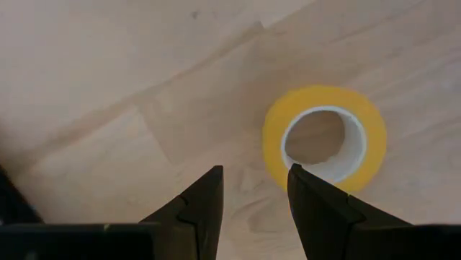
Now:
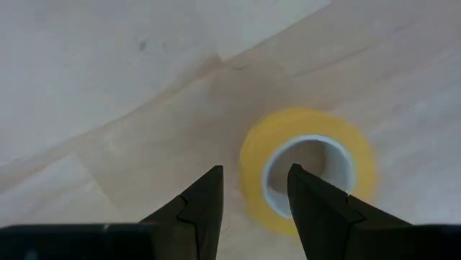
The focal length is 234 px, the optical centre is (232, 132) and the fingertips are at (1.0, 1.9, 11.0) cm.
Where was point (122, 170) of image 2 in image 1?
[174, 125]
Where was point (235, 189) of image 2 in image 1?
[259, 149]
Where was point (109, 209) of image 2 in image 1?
[163, 160]
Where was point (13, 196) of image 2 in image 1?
[88, 143]
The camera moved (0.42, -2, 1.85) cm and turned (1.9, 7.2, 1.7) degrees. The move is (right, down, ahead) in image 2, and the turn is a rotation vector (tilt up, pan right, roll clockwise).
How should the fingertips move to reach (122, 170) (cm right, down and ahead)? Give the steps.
Match in image 1: (174, 125)
Lens distortion: small
With the camera's turn undone = (174, 125) rotated by (-1.9, -7.2, -1.7) degrees = (142, 135)
Parallax in y = 135 - 170 = -35 px
Pixels from centre = 135 - 132 = 3 px
Depth = (focal length · move down - pixels from centre · move ahead) / parallax = (234 · (-2) - 3 · 1.85) / (-35) = (-468 - 5.55) / (-35) = -473.55 / (-35) = 13.5 cm
Right of the camera = (x - centre x) · depth / focal length = (122 - 232) · 13.5 / 234 = -6.3 cm
Down from the camera = (y - centre y) · depth / focal length = (170 - 132) · 13.5 / 234 = 2.2 cm
Offset = (right, down, depth) - fingertips = (-6.3, 2.2, 13.5) - (1.0, 1.9, 11.0) = (-7.3, 0.3, 2.5) cm
Would closing now pinch that exact spot? no
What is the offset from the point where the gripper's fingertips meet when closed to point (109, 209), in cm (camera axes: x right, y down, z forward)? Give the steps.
Match in image 1: (163, 160)
Lens distortion: small
With the camera's turn undone = (163, 160) rotated by (-1.9, -7.2, -1.7) degrees = (130, 172)
Parallax in y = 172 - 209 = -37 px
Pixels from centre = 172 - 132 = 40 px
Depth = (focal length · move down - pixels from centre · move ahead) / parallax = (234 · (-2) - 40 · 1.85) / (-37) = (-468 - 74) / (-37) = -542 / (-37) = 14.6 cm
Right of the camera = (x - centre x) · depth / focal length = (109 - 232) · 14.6 / 234 = -7.7 cm
Down from the camera = (y - centre y) · depth / focal length = (209 - 132) · 14.6 / 234 = 4.8 cm
Offset = (right, down, depth) - fingertips = (-7.7, 4.8, 14.6) - (1.0, 1.9, 11.0) = (-8.7, 2.9, 3.6) cm
Would closing now pinch that exact spot? no
